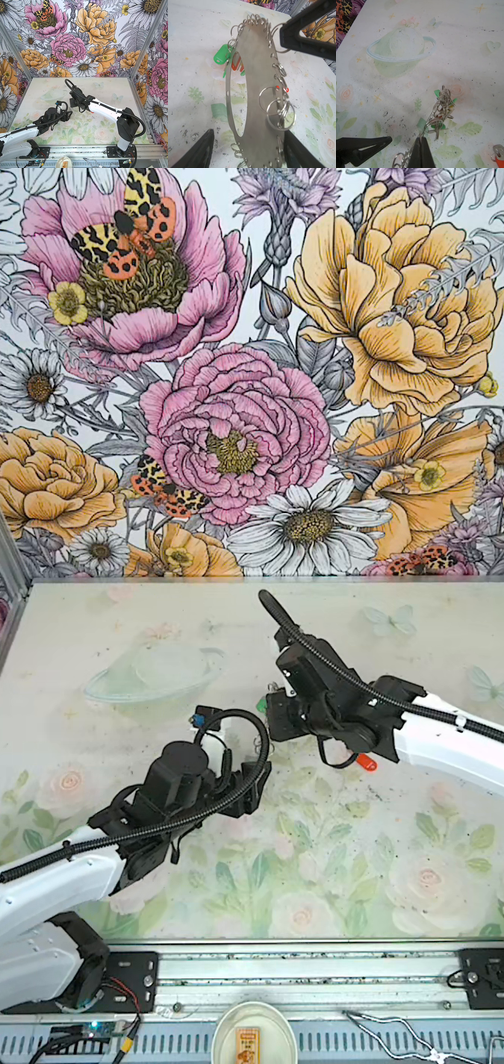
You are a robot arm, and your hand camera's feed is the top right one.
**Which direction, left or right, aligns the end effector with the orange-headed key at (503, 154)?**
right

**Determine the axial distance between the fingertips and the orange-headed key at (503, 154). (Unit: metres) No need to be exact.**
0.06

